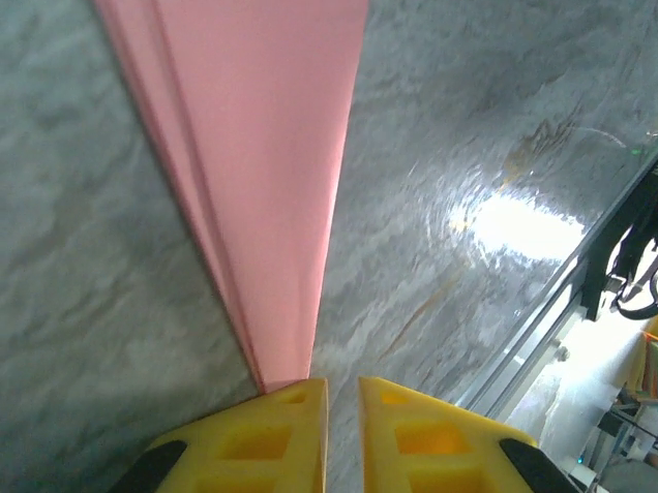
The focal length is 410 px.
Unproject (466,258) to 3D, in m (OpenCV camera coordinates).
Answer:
(0.042, 0.004, 0.123)

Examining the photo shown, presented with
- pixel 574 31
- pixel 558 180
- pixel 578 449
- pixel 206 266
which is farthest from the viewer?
pixel 578 449

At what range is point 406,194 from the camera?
92 mm

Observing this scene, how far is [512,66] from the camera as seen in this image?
10.3 cm

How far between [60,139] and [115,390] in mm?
37

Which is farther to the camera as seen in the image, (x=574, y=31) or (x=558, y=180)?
(x=558, y=180)

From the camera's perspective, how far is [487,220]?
12.4cm

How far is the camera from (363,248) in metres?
0.088

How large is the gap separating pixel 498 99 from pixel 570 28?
0.129ft

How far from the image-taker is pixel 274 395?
0.261ft

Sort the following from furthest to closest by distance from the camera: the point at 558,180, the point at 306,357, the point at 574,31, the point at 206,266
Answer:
the point at 558,180 > the point at 574,31 > the point at 306,357 > the point at 206,266

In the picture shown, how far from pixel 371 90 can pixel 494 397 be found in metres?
0.175

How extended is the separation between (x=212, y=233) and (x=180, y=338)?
0.018 m

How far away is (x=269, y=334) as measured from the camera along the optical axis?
0.078 m

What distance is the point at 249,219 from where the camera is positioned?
66 millimetres

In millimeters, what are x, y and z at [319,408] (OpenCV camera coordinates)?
(-2, 30, 74)

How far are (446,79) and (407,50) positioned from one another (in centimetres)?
1.5

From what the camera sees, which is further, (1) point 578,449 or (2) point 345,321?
(1) point 578,449

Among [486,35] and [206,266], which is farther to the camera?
[486,35]

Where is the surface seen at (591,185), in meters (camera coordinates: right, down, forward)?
(0.120, -0.028, 0.182)

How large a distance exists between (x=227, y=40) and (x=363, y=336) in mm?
72

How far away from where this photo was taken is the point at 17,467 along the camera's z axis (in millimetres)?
55

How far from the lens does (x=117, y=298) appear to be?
0.056m
